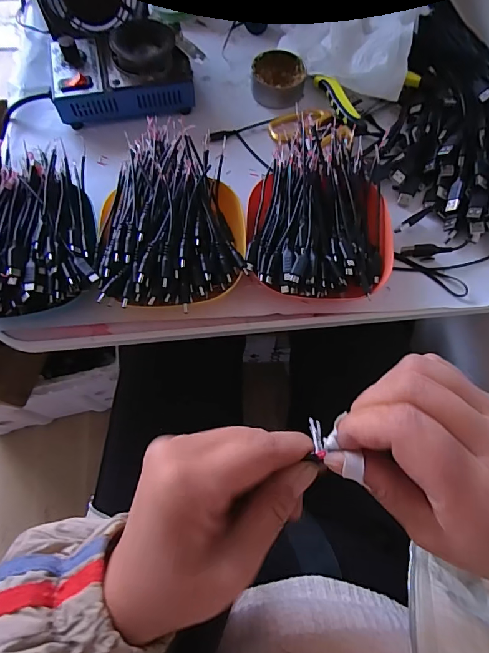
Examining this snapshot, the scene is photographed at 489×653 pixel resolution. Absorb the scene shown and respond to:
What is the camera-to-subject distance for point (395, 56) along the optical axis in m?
0.454

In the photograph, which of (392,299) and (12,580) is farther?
(392,299)

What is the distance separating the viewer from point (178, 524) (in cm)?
16.4

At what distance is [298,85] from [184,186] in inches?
8.61

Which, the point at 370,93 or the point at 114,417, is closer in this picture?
the point at 114,417

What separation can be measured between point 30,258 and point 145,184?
0.119 meters

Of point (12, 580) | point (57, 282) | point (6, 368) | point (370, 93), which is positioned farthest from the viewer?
point (6, 368)

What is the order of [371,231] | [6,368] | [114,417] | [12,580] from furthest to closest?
[6,368]
[114,417]
[371,231]
[12,580]

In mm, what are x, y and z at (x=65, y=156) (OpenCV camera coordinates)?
(-178, -168, 392)

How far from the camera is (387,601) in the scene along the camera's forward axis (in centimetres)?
29.5

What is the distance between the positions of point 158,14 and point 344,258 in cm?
41.8

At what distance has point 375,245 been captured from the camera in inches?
14.93

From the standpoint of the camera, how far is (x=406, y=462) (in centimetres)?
15.8

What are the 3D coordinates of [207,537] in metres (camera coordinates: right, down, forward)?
(-0.016, 0.089, 0.168)

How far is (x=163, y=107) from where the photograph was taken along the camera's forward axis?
44.6 cm

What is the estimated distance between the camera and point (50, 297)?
33.1 cm

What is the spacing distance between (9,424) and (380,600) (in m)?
0.743

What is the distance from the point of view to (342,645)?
8.86 inches

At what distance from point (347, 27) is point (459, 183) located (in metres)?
0.241

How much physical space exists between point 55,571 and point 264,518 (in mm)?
114

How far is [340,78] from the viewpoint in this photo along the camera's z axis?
47.2 centimetres

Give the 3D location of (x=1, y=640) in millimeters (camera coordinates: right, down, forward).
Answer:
(-108, 140, 177)

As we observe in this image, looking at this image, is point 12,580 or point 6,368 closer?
point 12,580
